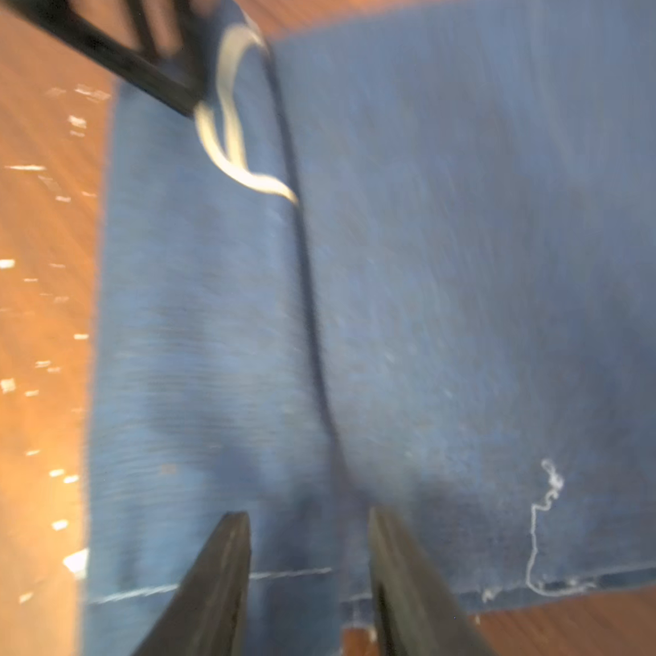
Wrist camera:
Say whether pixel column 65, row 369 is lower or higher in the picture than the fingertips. Higher.
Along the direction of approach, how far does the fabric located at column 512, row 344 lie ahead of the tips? 0.053 metres.
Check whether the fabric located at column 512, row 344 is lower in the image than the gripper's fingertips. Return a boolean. False.
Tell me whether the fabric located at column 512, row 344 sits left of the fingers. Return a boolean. False
